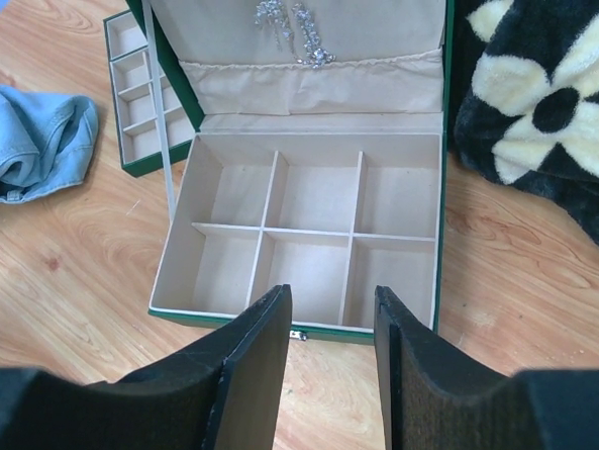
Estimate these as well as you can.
### how far is the shallow divided tray at <308, 207> away from the gripper tips
[mm] Format: JSON
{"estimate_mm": 271}

